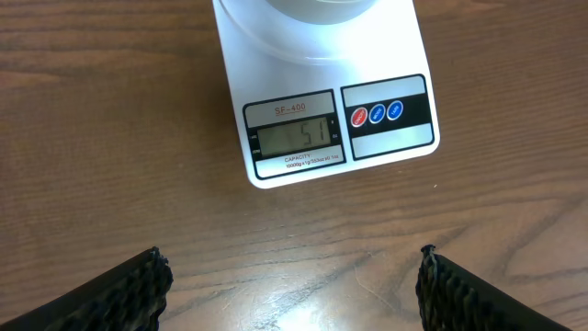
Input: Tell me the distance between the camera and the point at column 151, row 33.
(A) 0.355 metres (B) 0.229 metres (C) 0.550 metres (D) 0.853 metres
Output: B
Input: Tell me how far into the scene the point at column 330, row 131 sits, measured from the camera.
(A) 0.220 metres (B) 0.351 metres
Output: A
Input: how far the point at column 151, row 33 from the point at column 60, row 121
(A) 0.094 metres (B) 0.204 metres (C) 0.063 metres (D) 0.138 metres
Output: A
